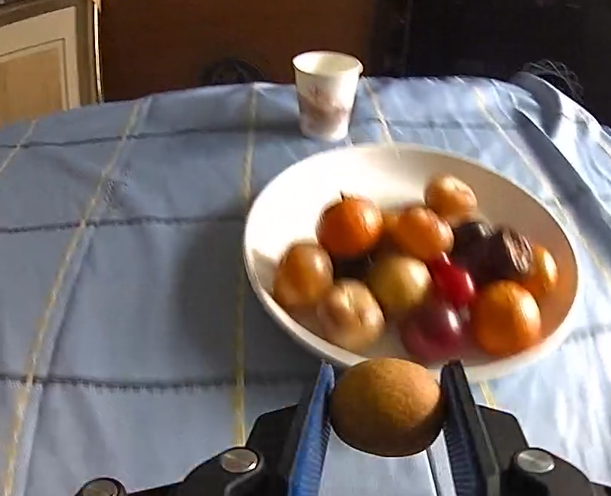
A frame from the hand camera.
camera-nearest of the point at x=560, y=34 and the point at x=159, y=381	the point at x=159, y=381
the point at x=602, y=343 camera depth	29.6 centimetres
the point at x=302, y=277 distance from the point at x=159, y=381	11.6 centimetres
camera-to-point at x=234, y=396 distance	27.5 centimetres
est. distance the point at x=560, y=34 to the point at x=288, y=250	131.2 centimetres
